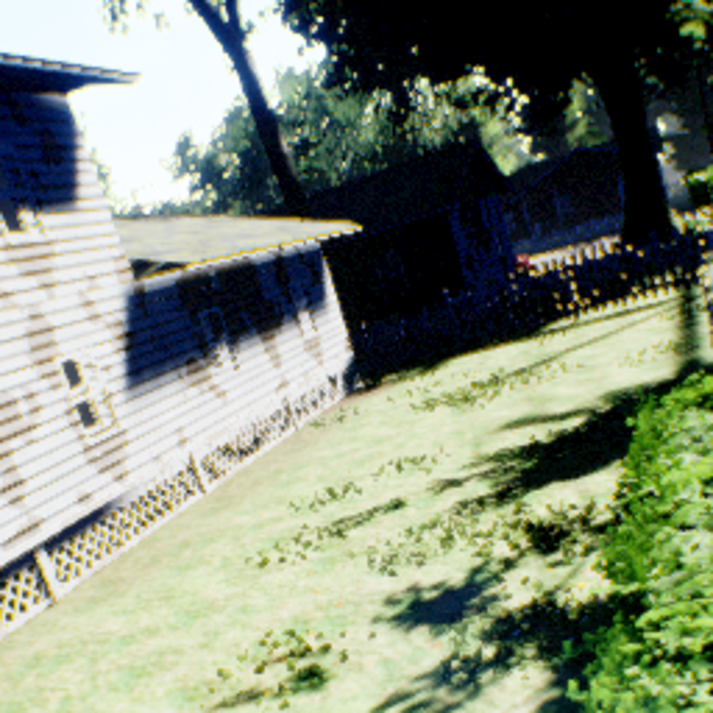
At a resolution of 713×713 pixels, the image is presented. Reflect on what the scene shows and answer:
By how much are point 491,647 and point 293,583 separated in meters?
4.07

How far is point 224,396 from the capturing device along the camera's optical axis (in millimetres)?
20035

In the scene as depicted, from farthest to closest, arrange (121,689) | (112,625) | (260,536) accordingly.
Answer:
(260,536) → (112,625) → (121,689)

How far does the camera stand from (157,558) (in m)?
14.6

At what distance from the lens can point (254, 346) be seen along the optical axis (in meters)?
22.0

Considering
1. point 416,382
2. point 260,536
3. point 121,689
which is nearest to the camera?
point 121,689

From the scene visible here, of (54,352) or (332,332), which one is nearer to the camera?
(54,352)

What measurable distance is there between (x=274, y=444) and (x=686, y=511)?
17.0 metres

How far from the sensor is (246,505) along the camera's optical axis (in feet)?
54.2

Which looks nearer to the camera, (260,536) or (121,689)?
(121,689)

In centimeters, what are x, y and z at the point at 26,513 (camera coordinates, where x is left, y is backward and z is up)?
(513, -1367, -251)

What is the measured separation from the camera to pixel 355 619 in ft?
31.2

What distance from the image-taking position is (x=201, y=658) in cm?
969

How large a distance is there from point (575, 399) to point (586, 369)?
9.36 feet

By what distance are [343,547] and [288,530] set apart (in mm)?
1952

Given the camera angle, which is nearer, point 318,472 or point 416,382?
point 318,472

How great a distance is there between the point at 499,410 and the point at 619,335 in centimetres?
609

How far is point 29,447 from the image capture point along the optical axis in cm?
1416

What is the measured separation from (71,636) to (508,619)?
6.66 metres

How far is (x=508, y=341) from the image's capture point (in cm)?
2781

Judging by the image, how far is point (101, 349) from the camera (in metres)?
16.5

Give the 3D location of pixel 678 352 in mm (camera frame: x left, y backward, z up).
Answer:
(-6592, -18461, -40)

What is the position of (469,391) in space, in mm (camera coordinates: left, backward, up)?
(-2634, -20885, -944)
